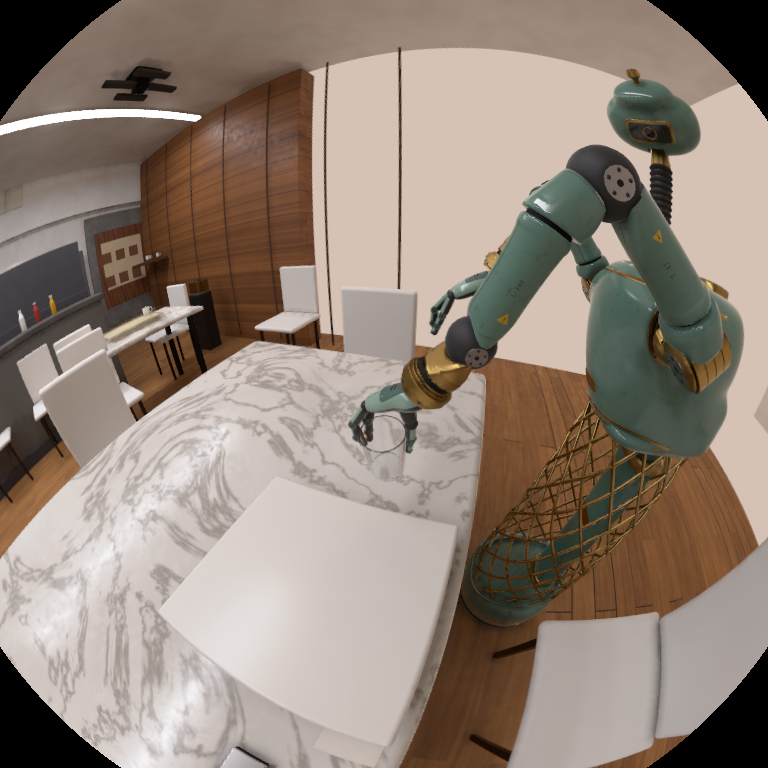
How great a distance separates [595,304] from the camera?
0.367 meters

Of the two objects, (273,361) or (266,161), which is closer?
(273,361)

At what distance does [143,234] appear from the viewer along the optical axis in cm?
305.0

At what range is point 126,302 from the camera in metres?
3.186

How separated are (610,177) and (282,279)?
8.811ft

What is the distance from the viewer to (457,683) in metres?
0.560

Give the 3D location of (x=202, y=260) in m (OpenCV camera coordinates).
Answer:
(-2.397, -1.631, 2.916)

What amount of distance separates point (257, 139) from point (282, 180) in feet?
2.203

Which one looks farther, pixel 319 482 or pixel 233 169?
pixel 233 169

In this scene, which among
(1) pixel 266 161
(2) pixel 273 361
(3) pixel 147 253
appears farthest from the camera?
(3) pixel 147 253

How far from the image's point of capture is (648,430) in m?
0.318

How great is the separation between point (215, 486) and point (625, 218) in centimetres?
75.1

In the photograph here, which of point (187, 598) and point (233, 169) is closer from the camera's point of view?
point (187, 598)

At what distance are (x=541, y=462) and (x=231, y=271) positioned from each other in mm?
3632

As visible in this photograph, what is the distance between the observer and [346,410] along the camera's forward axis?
2.421 ft

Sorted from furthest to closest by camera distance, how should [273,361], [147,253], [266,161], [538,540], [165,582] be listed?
[147,253]
[266,161]
[273,361]
[538,540]
[165,582]

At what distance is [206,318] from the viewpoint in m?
2.820

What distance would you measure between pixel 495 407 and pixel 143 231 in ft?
18.934

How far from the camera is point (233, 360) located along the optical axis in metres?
1.009

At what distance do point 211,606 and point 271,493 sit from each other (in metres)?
0.229

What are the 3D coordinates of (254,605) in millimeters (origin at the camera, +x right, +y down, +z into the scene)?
(-165, 283, 252)

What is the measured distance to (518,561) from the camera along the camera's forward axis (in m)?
0.593

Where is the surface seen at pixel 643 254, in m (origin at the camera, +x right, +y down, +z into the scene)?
(0.225, -0.112, 0.150)
